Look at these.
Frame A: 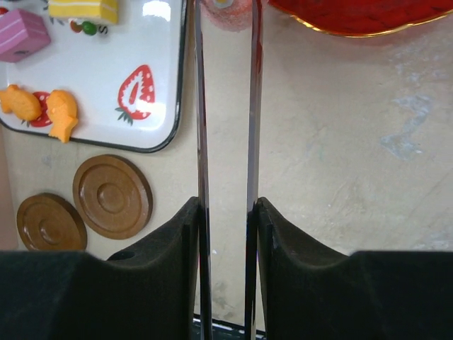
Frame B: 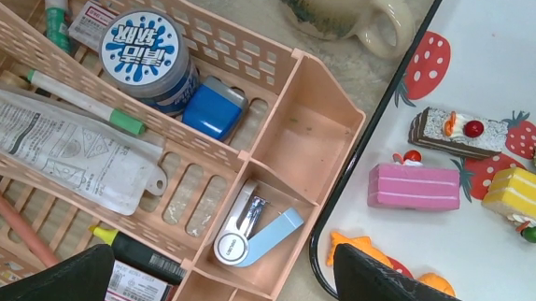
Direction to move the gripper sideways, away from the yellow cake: left.
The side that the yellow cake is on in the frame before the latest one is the left.
